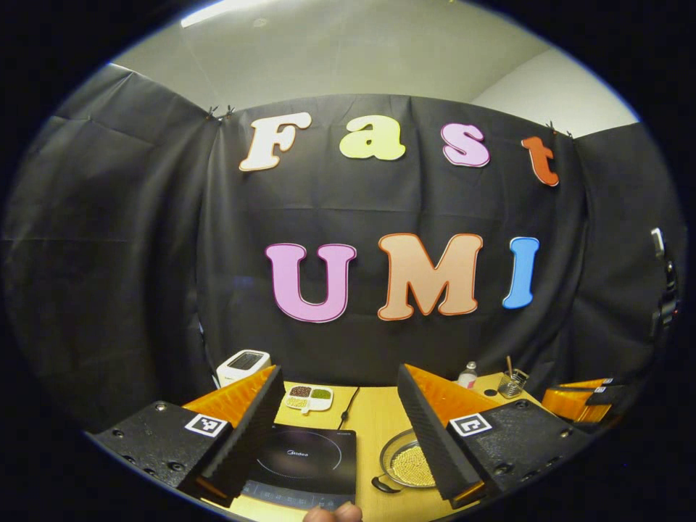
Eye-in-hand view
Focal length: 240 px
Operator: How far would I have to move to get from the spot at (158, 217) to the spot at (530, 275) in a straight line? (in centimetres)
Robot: About 131.2 centimetres.
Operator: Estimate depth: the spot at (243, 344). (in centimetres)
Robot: Roughly 77.7 centimetres.
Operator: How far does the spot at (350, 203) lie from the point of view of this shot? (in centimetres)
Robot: Maybe 69.3 centimetres.
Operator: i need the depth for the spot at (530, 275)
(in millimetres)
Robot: The depth is 638 millimetres.
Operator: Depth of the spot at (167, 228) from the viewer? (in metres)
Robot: Roughly 0.618 metres.
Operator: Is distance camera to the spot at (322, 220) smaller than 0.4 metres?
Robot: No.
